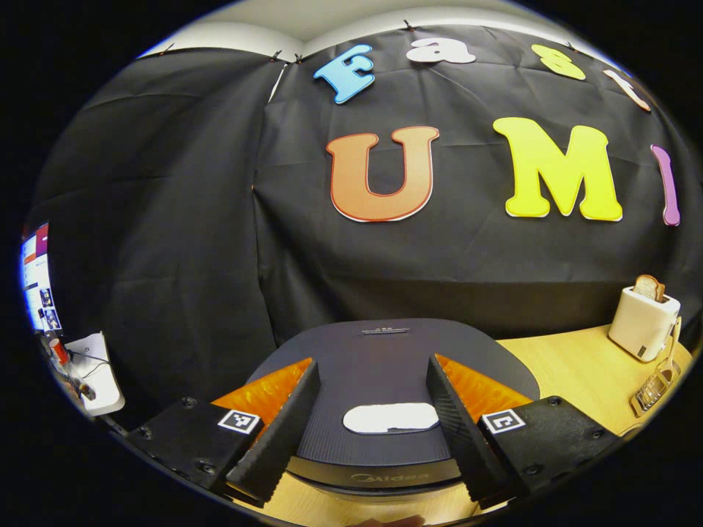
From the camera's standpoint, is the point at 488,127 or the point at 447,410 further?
the point at 488,127

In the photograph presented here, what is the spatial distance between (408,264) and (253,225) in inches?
19.42

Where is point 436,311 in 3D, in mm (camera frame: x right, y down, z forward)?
(201, 131, 515)

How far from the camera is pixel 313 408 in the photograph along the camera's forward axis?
0.392 feet

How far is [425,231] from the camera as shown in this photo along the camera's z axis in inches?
19.53

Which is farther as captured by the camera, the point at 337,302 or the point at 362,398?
the point at 337,302

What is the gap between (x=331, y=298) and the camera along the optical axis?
63.8cm

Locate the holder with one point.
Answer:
(655, 388)

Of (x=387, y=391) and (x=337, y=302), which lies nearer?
(x=387, y=391)

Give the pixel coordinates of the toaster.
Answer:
(643, 322)

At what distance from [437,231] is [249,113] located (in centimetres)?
81.9

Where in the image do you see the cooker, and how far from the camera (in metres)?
(389, 380), 0.149 metres

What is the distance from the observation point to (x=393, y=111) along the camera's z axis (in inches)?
19.89

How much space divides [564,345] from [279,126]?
1116mm

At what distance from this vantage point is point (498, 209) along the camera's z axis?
0.417 metres

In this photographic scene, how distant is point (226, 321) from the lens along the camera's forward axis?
0.618 m

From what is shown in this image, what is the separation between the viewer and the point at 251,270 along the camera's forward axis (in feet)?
2.226

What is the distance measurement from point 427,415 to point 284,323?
0.655 m

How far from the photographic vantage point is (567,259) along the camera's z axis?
0.347 meters

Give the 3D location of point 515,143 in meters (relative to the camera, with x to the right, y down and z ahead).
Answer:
(0.355, -0.315, 0.356)
